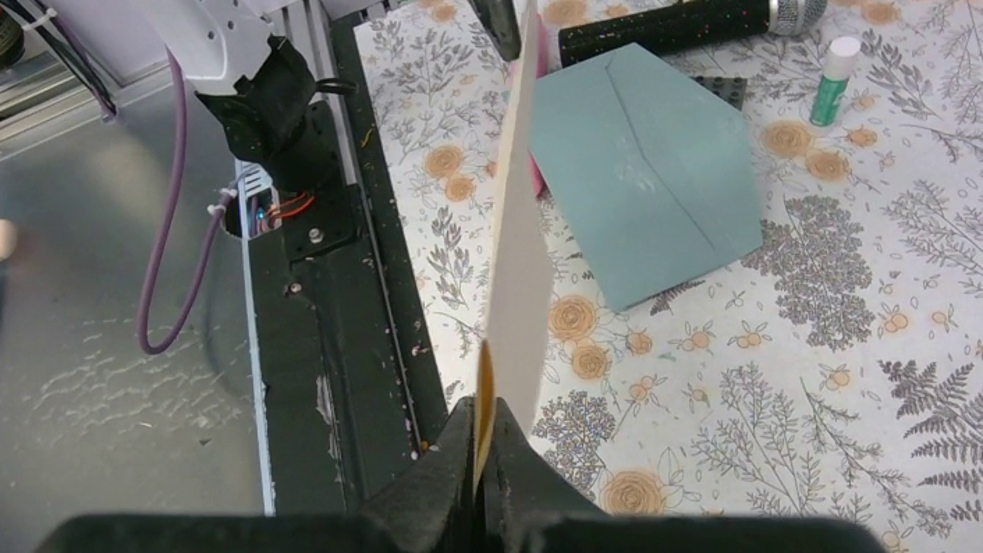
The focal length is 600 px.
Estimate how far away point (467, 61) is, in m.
0.64
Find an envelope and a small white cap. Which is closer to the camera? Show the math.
Envelope: at (638, 138), depth ≈ 50.0 cm
Small white cap: at (843, 48), depth ≈ 42.4 cm
Comparison: 42.4 < 50.0
Answer: small white cap
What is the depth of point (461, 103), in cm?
61.0
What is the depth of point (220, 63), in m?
0.45
